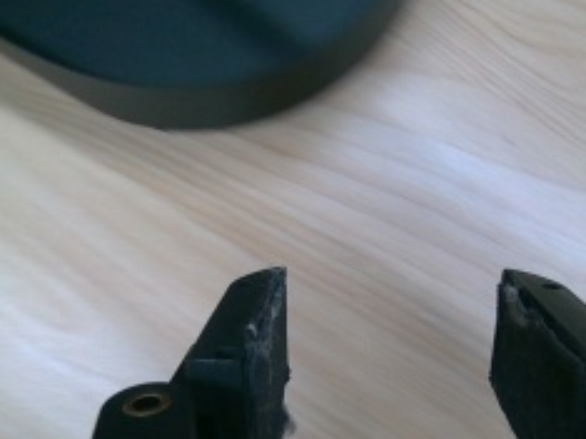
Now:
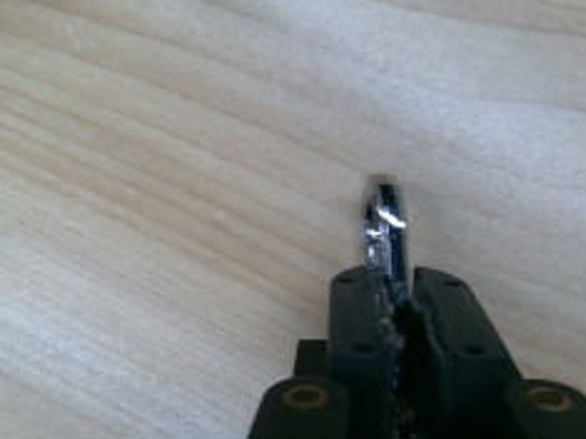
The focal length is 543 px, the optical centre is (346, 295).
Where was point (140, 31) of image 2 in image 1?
[378, 185]
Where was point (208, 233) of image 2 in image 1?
[414, 325]
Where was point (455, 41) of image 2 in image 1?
out of view
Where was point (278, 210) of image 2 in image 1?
[463, 314]
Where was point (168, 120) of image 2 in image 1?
[392, 246]
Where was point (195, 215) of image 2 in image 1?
[406, 313]
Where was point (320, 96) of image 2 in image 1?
[497, 238]
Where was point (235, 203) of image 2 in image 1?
[434, 306]
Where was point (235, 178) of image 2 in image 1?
[435, 289]
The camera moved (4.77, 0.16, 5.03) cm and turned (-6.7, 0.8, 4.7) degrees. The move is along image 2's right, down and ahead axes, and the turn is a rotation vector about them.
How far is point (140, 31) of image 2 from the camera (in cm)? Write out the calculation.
Match in image 1: (378, 185)
Lens distortion: small
With the camera's turn undone = (378, 185) rotated by (6.7, -0.8, -4.7) degrees = (359, 115)
Parallax in x = 359 - 140 = 219 px
Pixels from centre = 359 - 346 = 13 px
Depth = (focal length * move right - pixels from centre * move ahead) / parallax = (543 * 4.77 - 13 * 5.03) / 219 = (2590.11 - 65.39) / 219 = 2524.72 / 219 = 11.5 cm
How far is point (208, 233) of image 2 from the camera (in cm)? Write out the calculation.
Match in image 1: (414, 325)
Lens distortion: small
With the camera's turn undone = (414, 325) rotated by (6.7, -0.8, -4.7) degrees = (406, 256)
Parallax in x = 406 - 208 = 198 px
Pixels from centre = 406 - 346 = 60 px
Depth = (focal length * move right - pixels from centre * move ahead) / parallax = (543 * 4.77 - 60 * 5.03) / 198 = (2590.11 - 301.8) / 198 = 2288.31 / 198 = 11.6 cm
